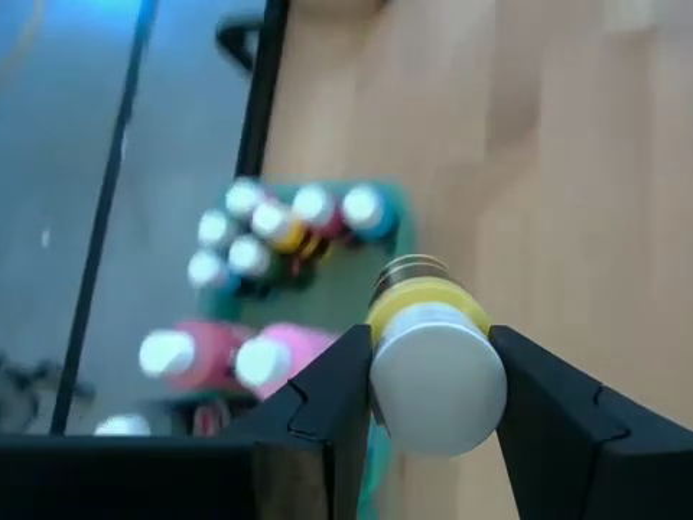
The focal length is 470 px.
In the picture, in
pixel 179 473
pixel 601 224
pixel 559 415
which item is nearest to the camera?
pixel 179 473

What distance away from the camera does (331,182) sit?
1.593ft

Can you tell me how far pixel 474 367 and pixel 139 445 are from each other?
0.204 feet

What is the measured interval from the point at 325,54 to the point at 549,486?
0.530 meters

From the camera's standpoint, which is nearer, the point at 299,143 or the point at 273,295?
the point at 273,295

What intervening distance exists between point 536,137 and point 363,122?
175mm

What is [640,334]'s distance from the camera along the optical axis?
1.135 ft

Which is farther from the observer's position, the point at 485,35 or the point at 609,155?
the point at 485,35

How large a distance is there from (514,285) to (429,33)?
0.278m

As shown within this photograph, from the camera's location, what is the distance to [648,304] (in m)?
0.348

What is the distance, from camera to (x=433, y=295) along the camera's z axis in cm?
10.7

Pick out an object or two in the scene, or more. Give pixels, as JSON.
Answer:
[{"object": "yellow paint bottle", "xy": [422, 306]}]

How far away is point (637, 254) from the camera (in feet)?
1.178

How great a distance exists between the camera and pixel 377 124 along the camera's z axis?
480 millimetres

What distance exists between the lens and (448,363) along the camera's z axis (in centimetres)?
8.5

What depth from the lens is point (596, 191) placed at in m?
0.382

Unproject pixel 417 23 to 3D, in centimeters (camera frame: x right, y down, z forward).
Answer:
(7.6, -24.9, 48.9)

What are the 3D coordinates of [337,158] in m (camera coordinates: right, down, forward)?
(-0.009, -0.106, 0.489)
